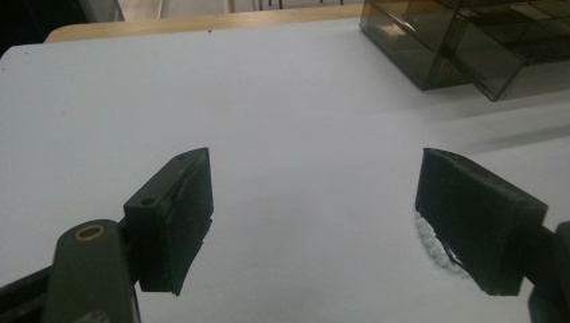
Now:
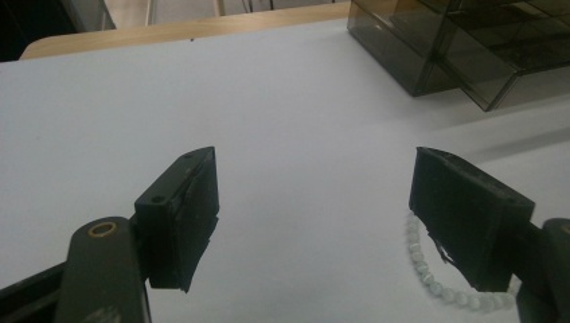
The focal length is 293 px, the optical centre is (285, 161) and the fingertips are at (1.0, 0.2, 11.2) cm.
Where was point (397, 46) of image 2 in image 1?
[408, 42]
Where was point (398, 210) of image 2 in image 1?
[405, 206]
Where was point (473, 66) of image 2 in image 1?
[483, 62]
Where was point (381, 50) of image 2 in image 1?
[392, 46]
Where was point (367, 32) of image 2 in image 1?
[379, 30]
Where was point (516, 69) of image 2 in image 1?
[523, 60]
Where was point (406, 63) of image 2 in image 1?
[417, 59]
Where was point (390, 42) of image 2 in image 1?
[402, 39]
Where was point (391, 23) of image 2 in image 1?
[404, 21]
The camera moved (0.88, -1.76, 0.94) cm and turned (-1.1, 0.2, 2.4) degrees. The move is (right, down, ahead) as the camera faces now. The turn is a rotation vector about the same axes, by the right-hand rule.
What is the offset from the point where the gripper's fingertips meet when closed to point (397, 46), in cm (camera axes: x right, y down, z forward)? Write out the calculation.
Same point in image 1: (408, 42)
Lens distortion: small
Without the rotation = (408, 42) rotated by (1.1, -0.2, -2.4) degrees = (403, 30)
Parallax in y = 30 - 46 = -16 px
Pixels from centre = 30 - 161 = -131 px
Depth = (focal length * move down - pixels from centre * move ahead) / parallax = (293 * (-1.76) - (-131) * 0.94) / (-16) = (-515.68 - (-123.14)) / (-16) = -392.54 / (-16) = 24.5 cm
Right of the camera: about 9.5 cm
Down from the camera: about -9.8 cm
From the fingertips = (right, down, depth) - fingertips = (9.5, -9.8, 24.5) - (1.0, 0.2, 11.2) = (8.5, -10.0, 13.3) cm
Between the fingers? no
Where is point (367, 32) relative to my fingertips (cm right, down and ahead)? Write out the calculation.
Same point in image 1: (379, 30)
Lens distortion: small
Without the rotation = (379, 30) rotated by (1.1, -0.2, -2.4) degrees = (373, 19)
Parallax in y = 19 - 32 = -13 px
Pixels from centre = 19 - 161 = -142 px
Depth = (focal length * move down - pixels from centre * move ahead) / parallax = (293 * (-1.76) - (-142) * 0.94) / (-13) = (-515.68 - (-133.48)) / (-13) = -382.2 / (-13) = 29.4 cm
Right of the camera: about 8.4 cm
Down from the camera: about -13.1 cm
From the fingertips = (right, down, depth) - fingertips = (8.4, -13.1, 29.4) - (1.0, 0.2, 11.2) = (7.4, -13.3, 18.2) cm
Between the fingers? no
